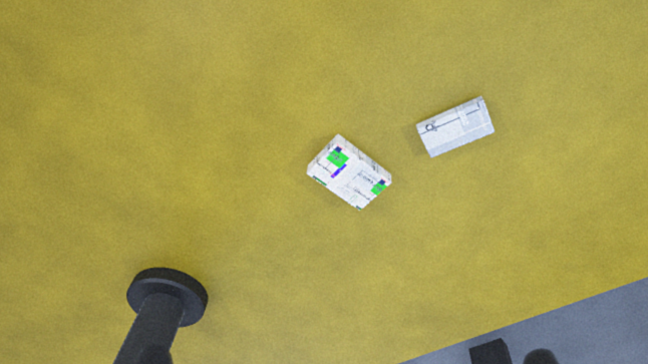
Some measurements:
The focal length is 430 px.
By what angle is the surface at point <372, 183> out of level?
Approx. 0 deg

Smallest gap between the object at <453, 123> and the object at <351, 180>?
Approx. 4.0 cm

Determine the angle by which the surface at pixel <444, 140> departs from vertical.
Approx. 90 deg

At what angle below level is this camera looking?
Approx. 55 deg

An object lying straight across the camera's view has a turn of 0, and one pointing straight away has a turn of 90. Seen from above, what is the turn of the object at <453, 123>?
Approx. 30 deg

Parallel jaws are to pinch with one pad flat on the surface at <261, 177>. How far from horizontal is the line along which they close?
Approx. 90 deg

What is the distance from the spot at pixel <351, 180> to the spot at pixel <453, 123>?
Approx. 10.0 cm

